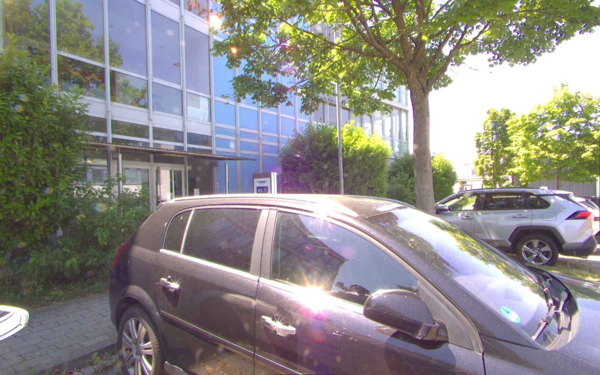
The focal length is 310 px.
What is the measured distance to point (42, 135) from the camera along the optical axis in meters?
4.22

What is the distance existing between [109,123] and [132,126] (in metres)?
1.15

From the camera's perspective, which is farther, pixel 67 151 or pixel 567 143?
pixel 567 143

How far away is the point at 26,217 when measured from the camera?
4.15 m

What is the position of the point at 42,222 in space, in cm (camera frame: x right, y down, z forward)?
(-357, 38, 425)

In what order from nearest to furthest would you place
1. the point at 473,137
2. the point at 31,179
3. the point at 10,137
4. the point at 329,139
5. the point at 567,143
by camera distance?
the point at 10,137 → the point at 31,179 → the point at 329,139 → the point at 567,143 → the point at 473,137

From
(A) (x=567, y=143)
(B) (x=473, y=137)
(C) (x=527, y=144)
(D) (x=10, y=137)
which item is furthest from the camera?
(B) (x=473, y=137)

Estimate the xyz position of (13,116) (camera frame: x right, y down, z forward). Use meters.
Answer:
(-3.46, -0.89, 3.71)

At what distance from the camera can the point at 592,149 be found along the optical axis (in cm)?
1803

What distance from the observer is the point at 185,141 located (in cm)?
1056

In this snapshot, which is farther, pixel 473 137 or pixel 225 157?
pixel 473 137

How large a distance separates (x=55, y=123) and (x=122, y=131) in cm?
617

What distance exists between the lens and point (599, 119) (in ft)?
62.1

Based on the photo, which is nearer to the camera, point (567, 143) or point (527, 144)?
point (567, 143)

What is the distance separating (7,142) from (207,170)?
8009 mm

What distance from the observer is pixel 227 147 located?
1209 centimetres

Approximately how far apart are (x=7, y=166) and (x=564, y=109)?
1016 inches

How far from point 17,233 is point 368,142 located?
9426 millimetres

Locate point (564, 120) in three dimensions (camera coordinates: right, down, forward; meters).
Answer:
(16.82, -4.44, 19.55)

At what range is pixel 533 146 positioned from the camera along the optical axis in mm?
20189

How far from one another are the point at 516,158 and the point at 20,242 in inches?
1081

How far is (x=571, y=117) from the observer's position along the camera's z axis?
62.4ft

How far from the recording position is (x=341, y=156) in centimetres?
1038
